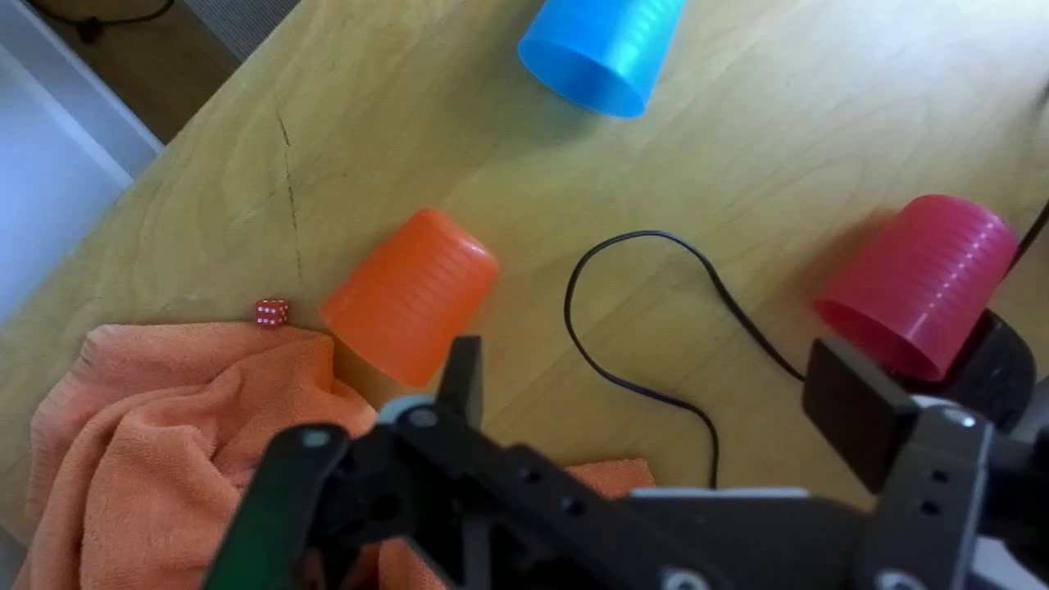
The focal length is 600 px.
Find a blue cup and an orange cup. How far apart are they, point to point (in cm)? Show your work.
Blue cup: pixel (611, 54), depth ≈ 28.8 cm
Orange cup: pixel (413, 297), depth ≈ 31.8 cm
Gap across the image ≈ 15.4 cm
Depth gap = 31.8 − 28.8 = 3.0 cm
Distance = √(gap across the image² + depth gap²) = √(15.4² + 3.0²) = 15.7 cm
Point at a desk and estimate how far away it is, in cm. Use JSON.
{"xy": [754, 165], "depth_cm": 36.6}
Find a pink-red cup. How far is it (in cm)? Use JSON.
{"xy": [927, 278], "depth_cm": 30.4}
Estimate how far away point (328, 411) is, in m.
0.354
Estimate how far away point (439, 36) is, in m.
0.360
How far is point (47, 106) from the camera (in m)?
0.971
